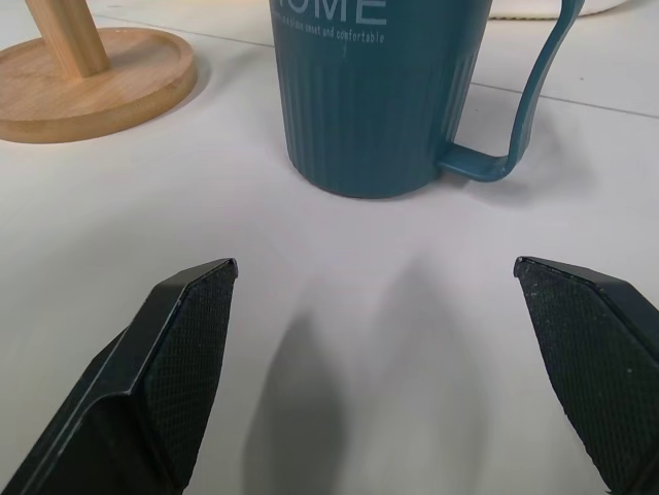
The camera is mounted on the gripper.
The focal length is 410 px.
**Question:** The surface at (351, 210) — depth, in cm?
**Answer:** About 16.8 centimeters.

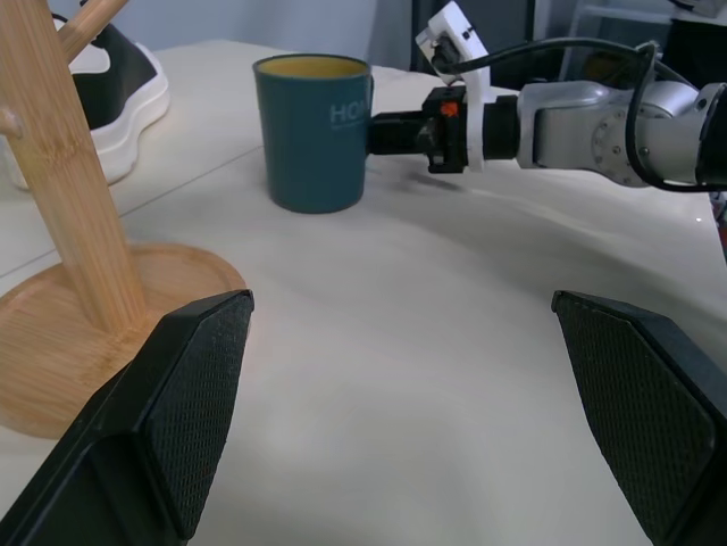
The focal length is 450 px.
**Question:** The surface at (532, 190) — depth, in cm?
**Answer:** About 39.5 centimeters.

